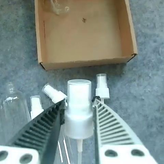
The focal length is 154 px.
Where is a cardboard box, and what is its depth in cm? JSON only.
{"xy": [84, 63], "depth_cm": 24.9}
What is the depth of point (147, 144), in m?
0.248
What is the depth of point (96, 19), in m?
0.293
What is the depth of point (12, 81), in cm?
27.7
